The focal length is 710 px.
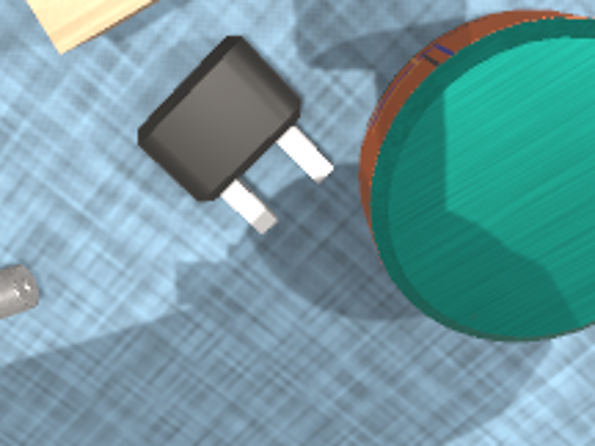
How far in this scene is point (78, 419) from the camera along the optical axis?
23.9 centimetres

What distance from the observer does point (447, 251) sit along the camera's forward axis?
18.5cm

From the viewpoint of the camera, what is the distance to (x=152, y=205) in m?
0.214

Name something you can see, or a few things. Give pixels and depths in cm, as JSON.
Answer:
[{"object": "plug", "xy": [230, 130], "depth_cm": 19.0}, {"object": "can", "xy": [535, 172], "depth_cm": 17.8}]

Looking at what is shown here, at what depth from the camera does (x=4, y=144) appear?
8.13 inches

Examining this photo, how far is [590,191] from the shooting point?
180mm
